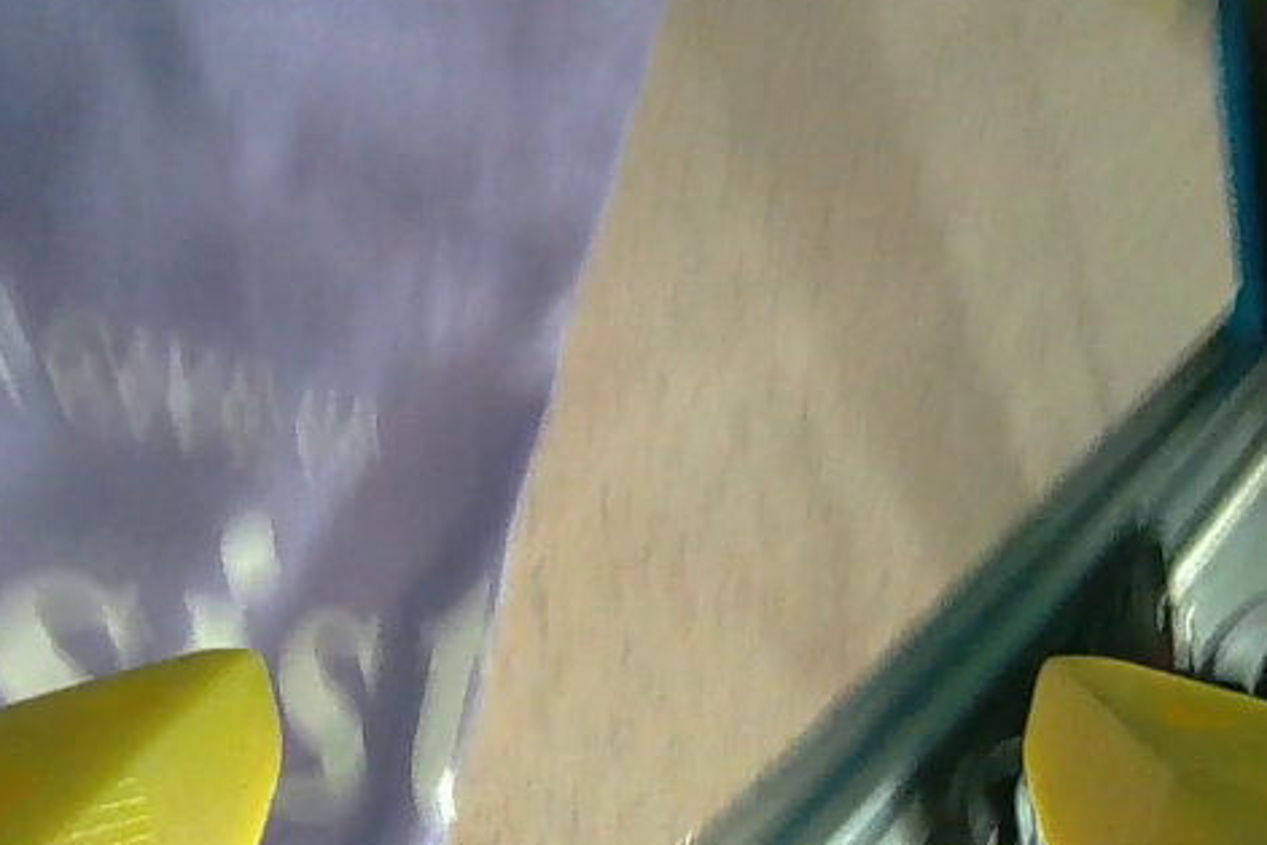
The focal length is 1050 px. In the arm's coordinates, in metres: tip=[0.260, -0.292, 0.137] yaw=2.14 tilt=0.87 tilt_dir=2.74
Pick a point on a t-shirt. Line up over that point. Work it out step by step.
T-shirt: pixel (122, 165)
Spot straight below the gripper: (145, 496)
Offset right in the image ~ -0.003 m
Offset up in the image ~ 0.060 m
Image right, in the arm's axes = (cos(yaw), sin(yaw)) = (cos(2.14), sin(2.14)) = (-0.539, 0.842)
Image up, in the arm's axes = (-sin(yaw), cos(yaw)) = (-0.842, -0.539)
Move = offset right * image right + offset up * image up = -0.003 * (-0.539, 0.842) + 0.060 * (-0.842, -0.539) = (-0.049, -0.035) m
Target = tip + move = (0.260, -0.292) + (-0.049, -0.035) = (0.211, -0.327) m
Length of the move = sqrt((-0.049)**2 + (-0.035)**2) = 0.060 m
Lined up already (within 0.02 m)? 0.060 >= 0.02, so no
